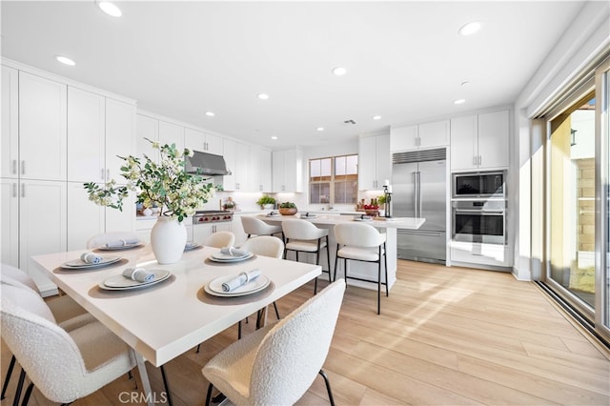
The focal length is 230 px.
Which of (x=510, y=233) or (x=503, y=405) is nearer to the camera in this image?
(x=503, y=405)

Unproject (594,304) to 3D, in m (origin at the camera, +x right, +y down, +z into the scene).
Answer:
(2.60, 0.91, 2.11)

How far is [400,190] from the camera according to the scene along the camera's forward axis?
427 centimetres

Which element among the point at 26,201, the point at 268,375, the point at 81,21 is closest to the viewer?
the point at 268,375

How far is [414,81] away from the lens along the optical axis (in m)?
2.73

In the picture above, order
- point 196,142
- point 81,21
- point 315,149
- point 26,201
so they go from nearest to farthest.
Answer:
point 81,21
point 26,201
point 196,142
point 315,149

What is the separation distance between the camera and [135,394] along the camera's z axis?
1.37 metres

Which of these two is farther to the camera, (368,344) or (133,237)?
(133,237)

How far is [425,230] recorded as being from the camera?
13.3 feet

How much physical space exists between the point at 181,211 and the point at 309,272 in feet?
2.59

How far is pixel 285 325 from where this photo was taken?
0.68 m

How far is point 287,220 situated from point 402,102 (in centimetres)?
235

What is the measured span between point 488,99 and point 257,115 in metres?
3.37

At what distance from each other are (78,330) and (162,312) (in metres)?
0.79

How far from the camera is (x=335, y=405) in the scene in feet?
4.24

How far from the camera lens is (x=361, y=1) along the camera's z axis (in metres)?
1.63

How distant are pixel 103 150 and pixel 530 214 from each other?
18.6ft

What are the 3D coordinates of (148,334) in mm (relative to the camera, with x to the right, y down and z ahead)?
(-462, 389, 692)

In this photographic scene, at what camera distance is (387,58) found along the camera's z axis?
228cm

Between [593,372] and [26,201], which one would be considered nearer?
[593,372]

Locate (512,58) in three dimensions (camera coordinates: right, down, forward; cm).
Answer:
(204, -142, 231)

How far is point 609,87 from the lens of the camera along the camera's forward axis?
1806 mm

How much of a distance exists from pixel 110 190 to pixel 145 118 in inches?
119
